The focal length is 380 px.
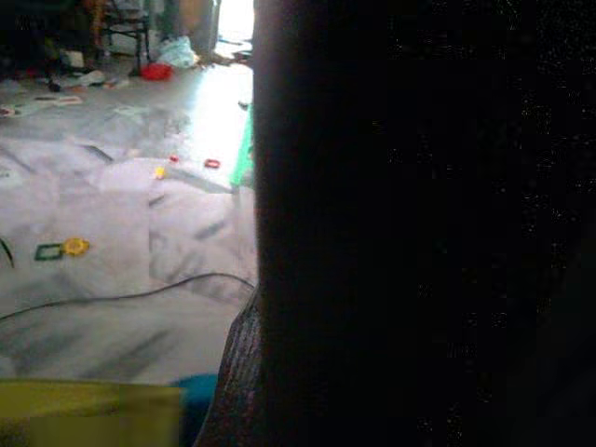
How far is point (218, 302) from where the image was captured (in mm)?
1057

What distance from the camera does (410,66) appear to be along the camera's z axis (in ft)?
0.150

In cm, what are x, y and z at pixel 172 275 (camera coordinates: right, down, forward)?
(-36.8, 16.6, 111.0)

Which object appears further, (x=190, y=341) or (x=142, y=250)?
(x=142, y=250)

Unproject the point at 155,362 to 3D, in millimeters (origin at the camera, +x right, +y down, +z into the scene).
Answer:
(-331, 335, 879)

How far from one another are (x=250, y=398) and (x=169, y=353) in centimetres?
93.4

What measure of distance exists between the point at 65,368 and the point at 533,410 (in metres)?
1.002

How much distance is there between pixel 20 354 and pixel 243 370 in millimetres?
1022

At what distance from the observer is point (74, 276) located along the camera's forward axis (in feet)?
3.426

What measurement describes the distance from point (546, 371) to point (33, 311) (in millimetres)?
1138

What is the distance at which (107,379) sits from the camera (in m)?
0.830

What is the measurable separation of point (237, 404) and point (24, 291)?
1.153 m

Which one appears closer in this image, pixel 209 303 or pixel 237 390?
pixel 237 390

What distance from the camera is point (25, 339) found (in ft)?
2.876

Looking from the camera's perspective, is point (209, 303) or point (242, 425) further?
point (209, 303)

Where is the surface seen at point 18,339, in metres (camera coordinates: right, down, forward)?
(-0.646, 0.279, 0.874)

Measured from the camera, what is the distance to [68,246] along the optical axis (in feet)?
3.720

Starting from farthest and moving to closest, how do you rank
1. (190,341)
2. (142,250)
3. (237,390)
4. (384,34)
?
(142,250), (190,341), (237,390), (384,34)

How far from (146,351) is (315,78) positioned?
982 millimetres

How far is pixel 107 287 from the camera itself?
3.379 feet

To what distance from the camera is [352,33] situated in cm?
4.4

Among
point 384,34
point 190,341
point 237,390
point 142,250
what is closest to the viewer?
point 384,34

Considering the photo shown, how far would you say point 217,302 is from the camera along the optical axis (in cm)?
105.6
